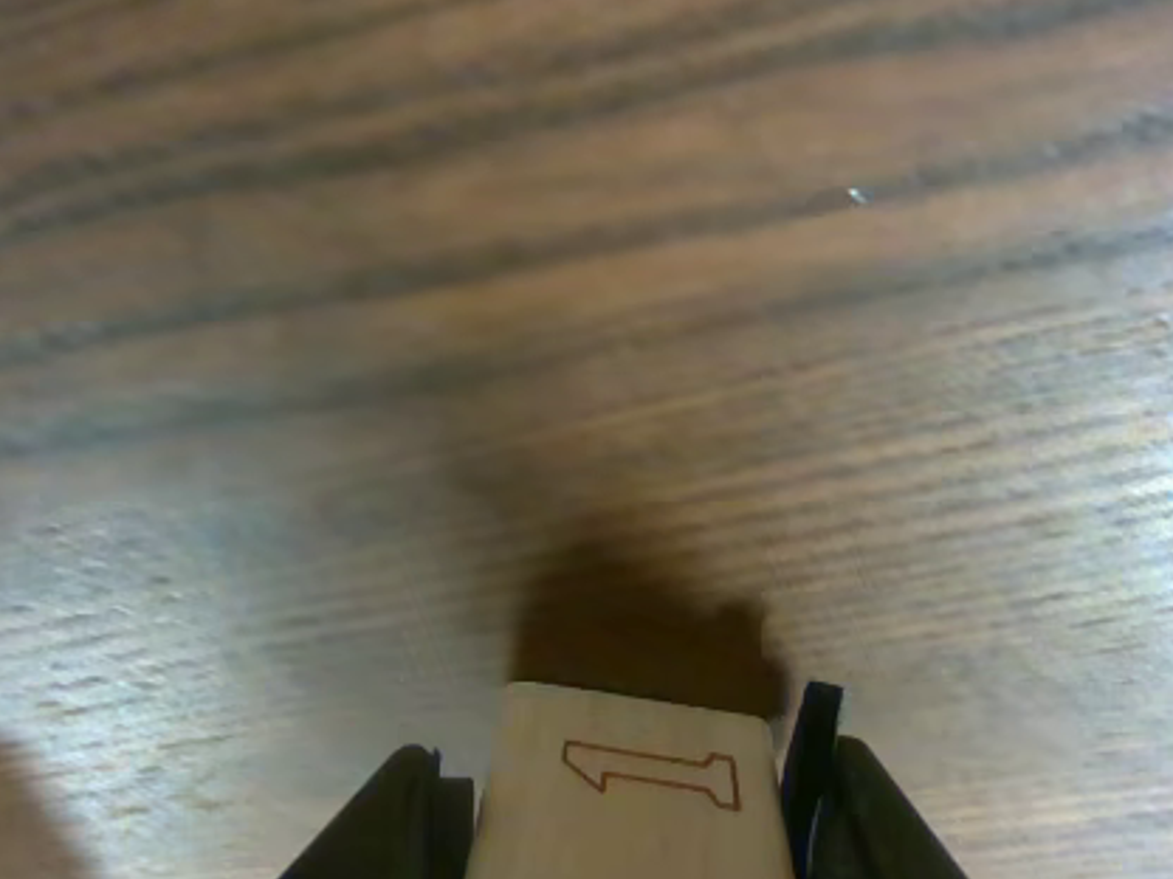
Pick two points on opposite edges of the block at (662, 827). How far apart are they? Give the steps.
True size ≈ 2.8 cm
Opposite edges: (481, 826), (783, 829)
Apparent size = sqrt((783 - 481)^2 + (829 - 826)^2) = 302 px
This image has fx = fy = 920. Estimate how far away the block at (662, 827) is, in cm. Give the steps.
Distance from the camera = focal length * true size / apparent size = 920 * 2.8 / 302 = 8.5 cm
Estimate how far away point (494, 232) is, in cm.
8.2
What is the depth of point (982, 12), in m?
0.07
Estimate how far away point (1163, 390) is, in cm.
8.3
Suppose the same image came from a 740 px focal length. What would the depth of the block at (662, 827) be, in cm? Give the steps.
Distance from the camera = focal length * true size / apparent size = 740 * 2.8 / 302 = 6.9 cm
